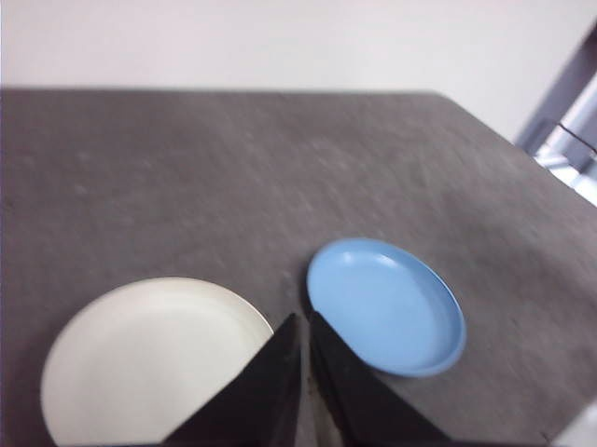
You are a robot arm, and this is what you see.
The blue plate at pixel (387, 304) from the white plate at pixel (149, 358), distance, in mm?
Estimated: 284 millimetres.
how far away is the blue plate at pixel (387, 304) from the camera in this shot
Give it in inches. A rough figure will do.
21 inches, roughly.
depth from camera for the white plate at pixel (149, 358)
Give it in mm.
Its depth is about 404 millimetres.
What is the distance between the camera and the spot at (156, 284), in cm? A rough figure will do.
Roughly 44 centimetres from the viewpoint.
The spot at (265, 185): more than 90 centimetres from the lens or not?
Nope
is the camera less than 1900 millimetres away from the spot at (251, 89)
Yep
